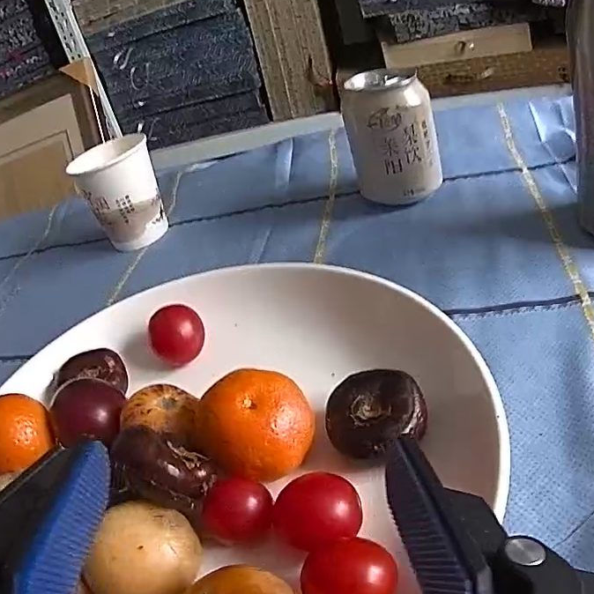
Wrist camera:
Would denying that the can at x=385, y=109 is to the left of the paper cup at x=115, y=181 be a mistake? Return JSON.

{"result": "no"}

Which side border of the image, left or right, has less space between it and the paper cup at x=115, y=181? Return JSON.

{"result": "left"}

